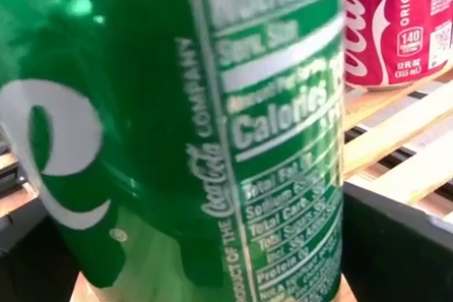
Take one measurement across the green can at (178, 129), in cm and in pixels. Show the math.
Real size ≈ 6.3 cm
Endpoints: (1, 129), (340, 129)
Size in pixels = 340 - 1 = 339 px
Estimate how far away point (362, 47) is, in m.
0.175
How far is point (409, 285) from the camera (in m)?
0.068
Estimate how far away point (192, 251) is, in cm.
6.2
